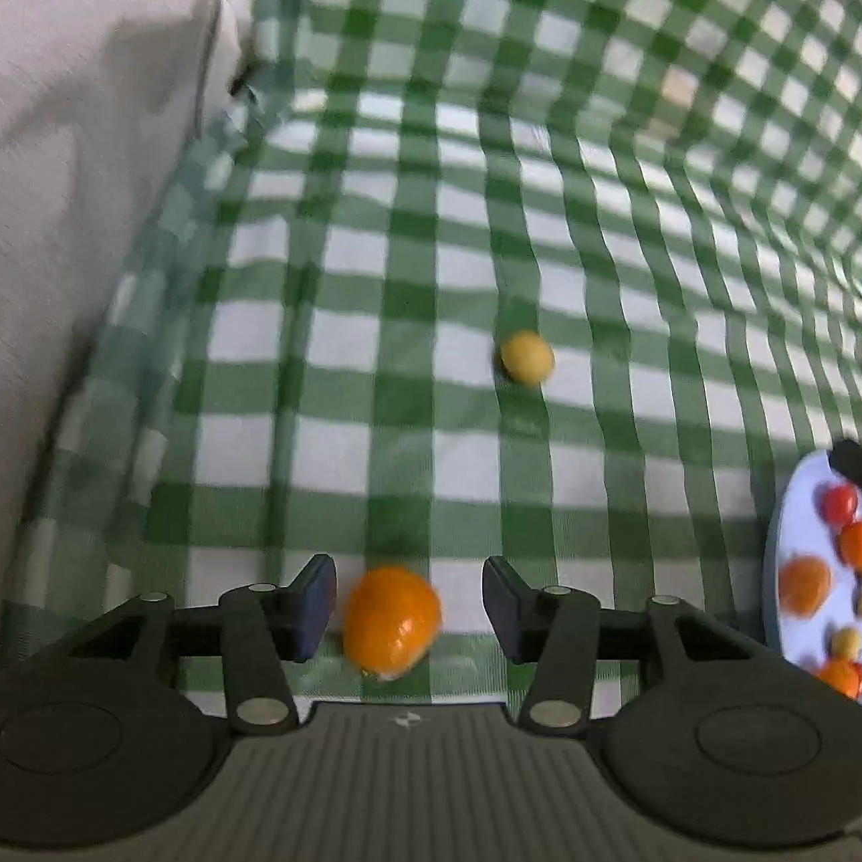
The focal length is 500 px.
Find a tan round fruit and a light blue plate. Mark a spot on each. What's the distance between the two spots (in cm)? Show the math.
Tan round fruit: pixel (527, 357), depth ≈ 23.4 cm
Light blue plate: pixel (798, 529), depth ≈ 25.7 cm
Gap across the image ≈ 22.7 cm
Depth gap = 25.7 - 23.4 = 2.3 cm
Distance = √(gap across the image² + depth gap²) = √(22.7² + 2.3²) = 22.8 cm
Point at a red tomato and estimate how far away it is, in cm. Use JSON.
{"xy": [839, 499], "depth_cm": 25.2}
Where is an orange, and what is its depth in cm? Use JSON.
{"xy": [393, 611], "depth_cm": 16.4}
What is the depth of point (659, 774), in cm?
4.4
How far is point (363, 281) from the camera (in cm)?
24.6
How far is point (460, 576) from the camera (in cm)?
20.5
